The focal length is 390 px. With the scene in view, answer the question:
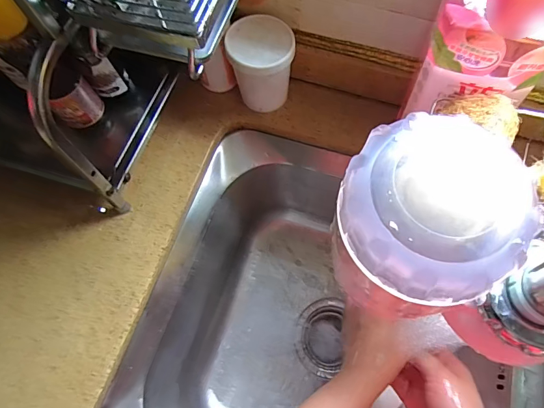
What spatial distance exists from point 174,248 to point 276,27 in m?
0.256

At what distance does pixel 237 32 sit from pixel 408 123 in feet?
1.074

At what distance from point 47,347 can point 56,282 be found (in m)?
0.058

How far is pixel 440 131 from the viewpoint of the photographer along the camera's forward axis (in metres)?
0.121

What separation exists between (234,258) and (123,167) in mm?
222

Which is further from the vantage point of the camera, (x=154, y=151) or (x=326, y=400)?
(x=154, y=151)

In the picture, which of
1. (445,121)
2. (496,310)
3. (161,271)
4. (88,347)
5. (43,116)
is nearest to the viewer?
(445,121)

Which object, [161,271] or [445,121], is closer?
[445,121]

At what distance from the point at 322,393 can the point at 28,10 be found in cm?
33.6

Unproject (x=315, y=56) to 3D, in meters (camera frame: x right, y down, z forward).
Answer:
(0.050, -0.167, 0.431)

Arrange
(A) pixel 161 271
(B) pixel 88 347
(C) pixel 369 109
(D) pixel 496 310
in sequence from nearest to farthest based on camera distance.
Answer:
(D) pixel 496 310 < (B) pixel 88 347 < (A) pixel 161 271 < (C) pixel 369 109

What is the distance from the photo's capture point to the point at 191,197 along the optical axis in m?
0.436

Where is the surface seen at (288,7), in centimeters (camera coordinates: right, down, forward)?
(1.9, -20.7, 40.4)

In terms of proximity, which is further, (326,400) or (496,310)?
(326,400)

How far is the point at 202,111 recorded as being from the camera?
46.5cm

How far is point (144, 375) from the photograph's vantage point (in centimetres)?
39.7

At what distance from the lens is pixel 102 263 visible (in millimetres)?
404

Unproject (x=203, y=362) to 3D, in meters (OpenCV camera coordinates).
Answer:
(-0.087, 0.207, 0.523)

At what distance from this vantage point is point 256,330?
1.858ft

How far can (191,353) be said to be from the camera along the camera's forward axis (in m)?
0.525

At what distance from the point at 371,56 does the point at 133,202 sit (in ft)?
0.997

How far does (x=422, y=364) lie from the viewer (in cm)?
34.0

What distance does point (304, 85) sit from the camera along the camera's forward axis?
18.73 inches
